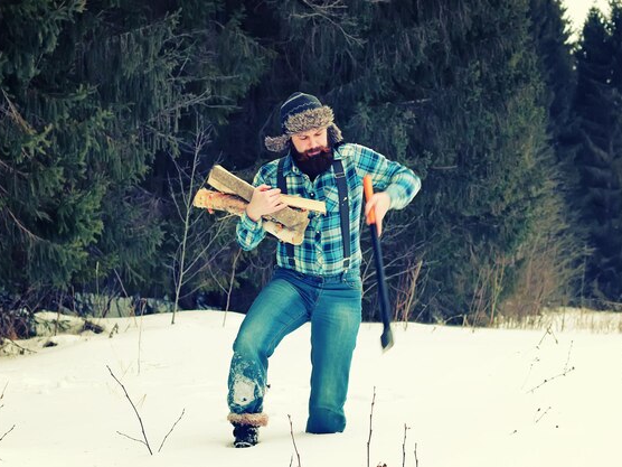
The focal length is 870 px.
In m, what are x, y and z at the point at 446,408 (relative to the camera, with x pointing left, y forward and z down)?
(-0.83, 5.29, 1.07)

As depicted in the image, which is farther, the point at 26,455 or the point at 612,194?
the point at 612,194

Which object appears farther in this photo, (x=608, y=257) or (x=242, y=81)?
(x=608, y=257)

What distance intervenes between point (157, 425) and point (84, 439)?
0.46 meters

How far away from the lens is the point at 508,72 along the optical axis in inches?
565

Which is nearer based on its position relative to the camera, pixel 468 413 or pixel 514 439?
pixel 514 439

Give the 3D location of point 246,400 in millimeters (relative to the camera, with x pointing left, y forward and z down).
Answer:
(325, 4385, 843)

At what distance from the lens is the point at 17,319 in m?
9.52

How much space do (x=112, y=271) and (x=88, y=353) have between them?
168 inches

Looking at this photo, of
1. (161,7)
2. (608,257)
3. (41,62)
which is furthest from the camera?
(608,257)

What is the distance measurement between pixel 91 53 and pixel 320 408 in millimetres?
6397

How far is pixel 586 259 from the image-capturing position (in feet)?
93.6

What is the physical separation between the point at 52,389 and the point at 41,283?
2854 mm

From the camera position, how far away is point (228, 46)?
11.4 meters

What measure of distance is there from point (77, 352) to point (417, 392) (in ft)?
10.2

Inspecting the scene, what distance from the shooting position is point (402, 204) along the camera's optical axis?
4664 mm

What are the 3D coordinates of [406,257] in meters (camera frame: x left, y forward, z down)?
(-1.60, 14.48, 0.39)

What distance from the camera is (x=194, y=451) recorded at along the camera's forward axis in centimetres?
429

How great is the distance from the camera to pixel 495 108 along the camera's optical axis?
14.5 metres

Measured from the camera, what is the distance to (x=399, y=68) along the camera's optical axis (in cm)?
1272

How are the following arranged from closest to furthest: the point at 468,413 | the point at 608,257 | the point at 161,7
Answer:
the point at 468,413 < the point at 161,7 < the point at 608,257

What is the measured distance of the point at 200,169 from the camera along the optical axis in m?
12.4

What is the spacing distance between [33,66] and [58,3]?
0.66 m
